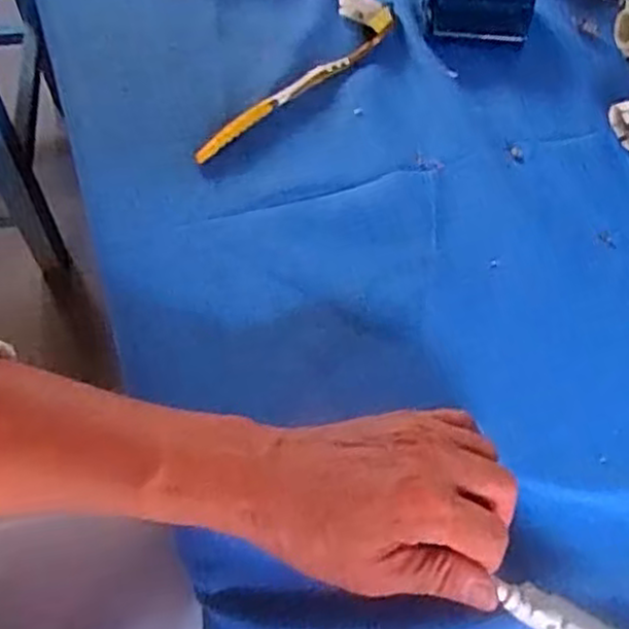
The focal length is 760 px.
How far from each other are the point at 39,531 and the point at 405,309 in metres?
0.270

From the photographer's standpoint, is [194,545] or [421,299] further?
[421,299]

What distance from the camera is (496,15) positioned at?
1.689 ft

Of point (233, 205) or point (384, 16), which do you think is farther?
point (384, 16)

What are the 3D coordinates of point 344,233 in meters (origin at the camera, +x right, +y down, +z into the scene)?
(0.019, -0.051, 0.465)

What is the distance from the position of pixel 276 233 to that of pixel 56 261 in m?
0.746

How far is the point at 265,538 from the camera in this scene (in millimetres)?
348

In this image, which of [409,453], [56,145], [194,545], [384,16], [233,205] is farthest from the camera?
[56,145]

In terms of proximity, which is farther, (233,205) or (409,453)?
(233,205)

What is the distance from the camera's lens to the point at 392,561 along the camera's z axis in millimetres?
344

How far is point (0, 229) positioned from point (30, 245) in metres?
0.044

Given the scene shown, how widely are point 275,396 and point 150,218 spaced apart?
140mm

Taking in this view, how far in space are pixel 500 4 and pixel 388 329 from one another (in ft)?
0.848

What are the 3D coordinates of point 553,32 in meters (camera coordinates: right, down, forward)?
(0.174, -0.205, 0.524)

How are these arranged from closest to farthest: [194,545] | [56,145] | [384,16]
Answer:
1. [194,545]
2. [384,16]
3. [56,145]

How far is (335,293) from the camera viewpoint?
0.446 meters

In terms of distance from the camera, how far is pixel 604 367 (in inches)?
16.81

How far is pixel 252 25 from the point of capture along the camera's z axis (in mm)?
540

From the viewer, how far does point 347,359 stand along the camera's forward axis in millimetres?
431

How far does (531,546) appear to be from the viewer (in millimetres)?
379

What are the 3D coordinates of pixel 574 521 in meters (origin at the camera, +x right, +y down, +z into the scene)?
(0.134, 0.106, 0.386)

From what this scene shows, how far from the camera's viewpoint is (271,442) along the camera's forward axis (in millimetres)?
364

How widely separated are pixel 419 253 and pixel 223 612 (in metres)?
0.223
